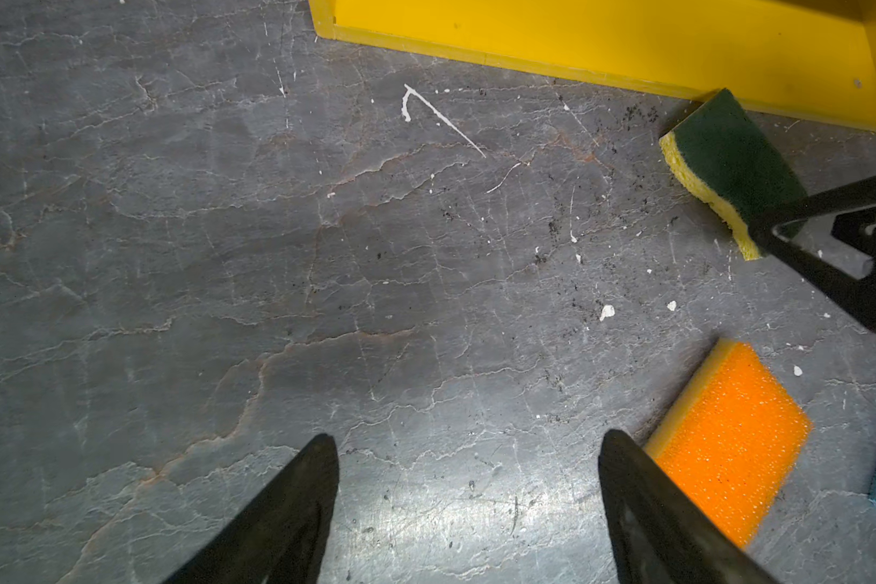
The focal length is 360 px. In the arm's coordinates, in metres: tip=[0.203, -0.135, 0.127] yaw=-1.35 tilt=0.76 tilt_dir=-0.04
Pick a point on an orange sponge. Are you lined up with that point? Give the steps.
Orange sponge: at (730, 435)
Spot straight below the gripper: (418, 405)
Gap right in the picture: about 0.189 m
Gap up in the picture: about -0.020 m
Picture right, in the arm's axes = (cos(yaw), sin(yaw)) = (cos(-1.35), sin(-1.35)) = (0.219, -0.976)
Picture up, in the arm's axes = (-sin(yaw), cos(yaw)) = (0.976, 0.219)
Move = gap right * picture right + gap up * picture up = 0.189 * (0.219, -0.976) + (-0.020) * (0.976, 0.219) = (0.022, -0.189) m
Goal = tip + move = (0.203, -0.135) + (0.022, -0.189) = (0.225, -0.324) m
Distance to move = sqrt(0.022^2 + (-0.189)^2) = 0.190 m
Lined up (within 0.02 m)? 0.190 >= 0.02, so no
